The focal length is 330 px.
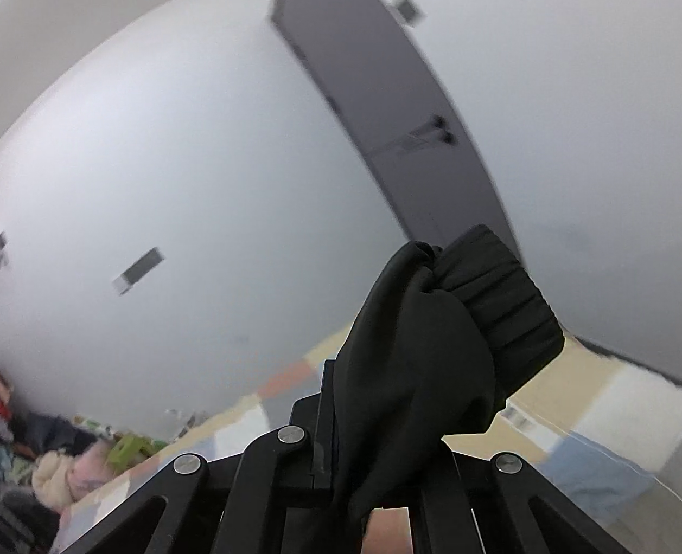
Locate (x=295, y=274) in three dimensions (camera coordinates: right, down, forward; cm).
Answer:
(-25.7, -1.7, 189.1)

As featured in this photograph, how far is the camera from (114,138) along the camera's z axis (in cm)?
145.8

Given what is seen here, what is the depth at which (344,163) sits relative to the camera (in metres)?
1.862

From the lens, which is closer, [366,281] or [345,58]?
[345,58]

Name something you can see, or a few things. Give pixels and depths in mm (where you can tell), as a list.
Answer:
- sleeve cuff (508,309): 82 mm
- bedcover (616,441)

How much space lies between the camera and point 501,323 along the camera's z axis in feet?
0.266

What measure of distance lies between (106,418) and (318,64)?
2.511 metres

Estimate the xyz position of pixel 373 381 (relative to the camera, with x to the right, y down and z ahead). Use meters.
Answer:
(0.008, 0.026, 0.080)

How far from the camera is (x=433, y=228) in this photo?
5.513ft

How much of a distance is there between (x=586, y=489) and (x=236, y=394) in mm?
1959

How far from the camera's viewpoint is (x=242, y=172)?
1711mm

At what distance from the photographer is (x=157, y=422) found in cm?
176.6

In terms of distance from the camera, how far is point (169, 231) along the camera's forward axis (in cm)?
164.8

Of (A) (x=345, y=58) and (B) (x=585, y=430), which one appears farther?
(A) (x=345, y=58)

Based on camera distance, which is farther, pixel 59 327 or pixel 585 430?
pixel 59 327

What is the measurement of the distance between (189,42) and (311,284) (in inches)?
66.46

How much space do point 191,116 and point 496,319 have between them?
1954mm

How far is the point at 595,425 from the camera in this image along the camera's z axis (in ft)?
1.005
